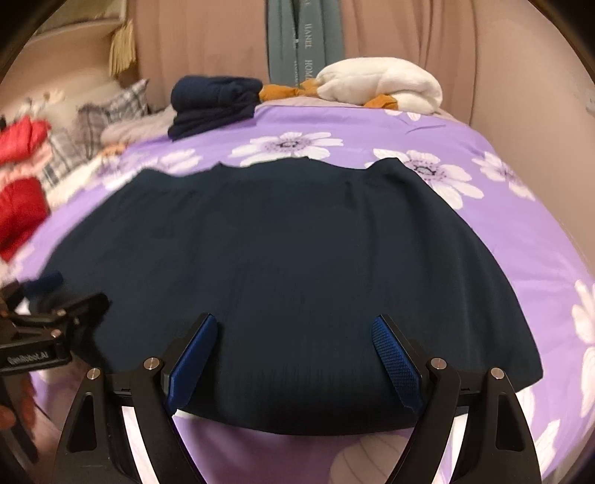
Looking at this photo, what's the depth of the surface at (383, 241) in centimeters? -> 16.5 centimetres
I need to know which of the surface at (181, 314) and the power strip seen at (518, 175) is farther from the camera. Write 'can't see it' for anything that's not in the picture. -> can't see it
